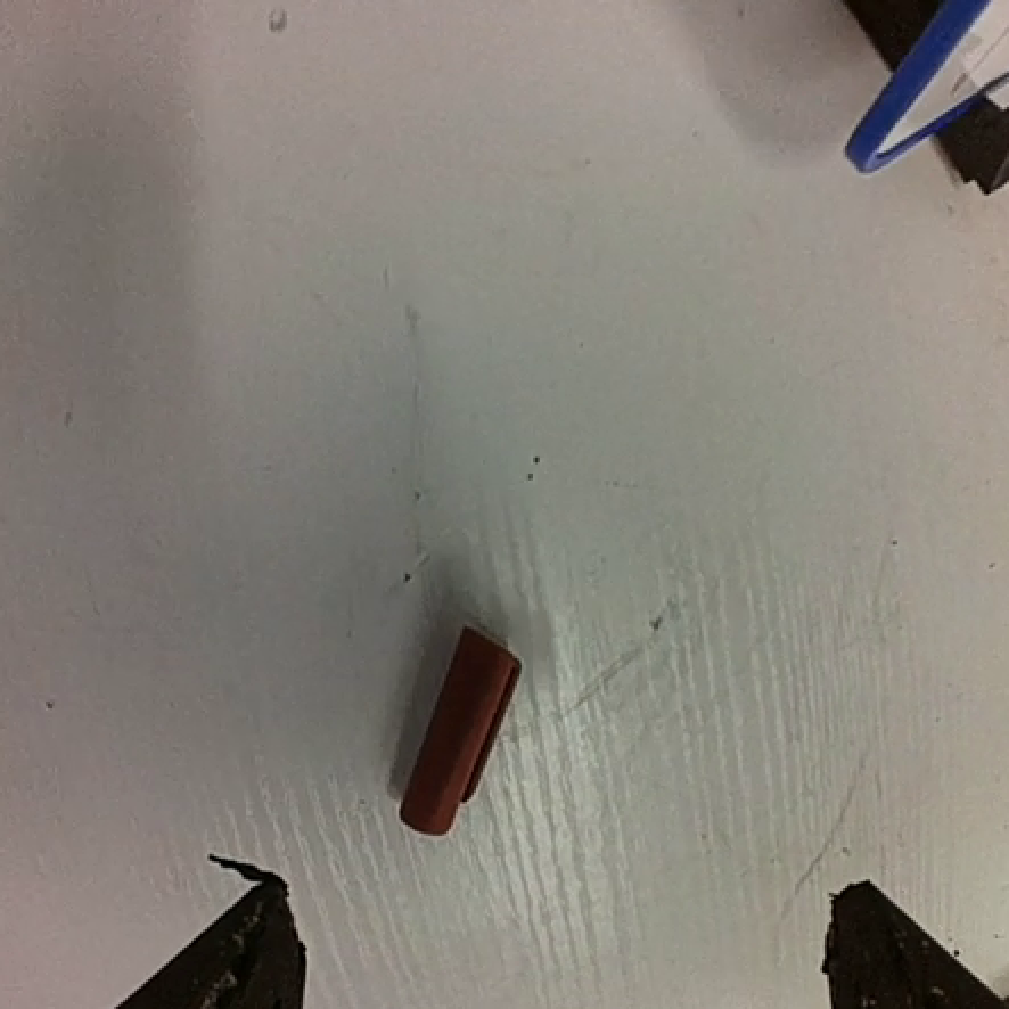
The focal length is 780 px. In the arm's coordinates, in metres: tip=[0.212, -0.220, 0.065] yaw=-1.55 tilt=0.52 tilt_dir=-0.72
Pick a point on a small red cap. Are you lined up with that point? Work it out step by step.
Small red cap: pixel (458, 729)
Going straight down, the gripper lands at: (466, 767)
Offset right in the picture ~ -0.001 m
Offset up in the picture ~ 0.008 m
Picture right, in the arm's axes = (cos(yaw), sin(yaw)) = (cos(-1.55), sin(-1.55)) = (0.021, -1.000)
Picture up, in the arm's axes = (-sin(yaw), cos(yaw)) = (1.000, 0.021)
Move = offset right * picture right + offset up * picture up = -0.001 * (0.021, -1.000) + 0.008 * (1.000, 0.021) = (0.008, 0.001) m
Goal = tip + move = (0.212, -0.220) + (0.008, 0.001) = (0.220, -0.219) m
Length of the move = sqrt(0.008**2 + 0.001**2) = 0.008 m
Lined up (within 0.02 m)? 0.008 < 0.02, so yes
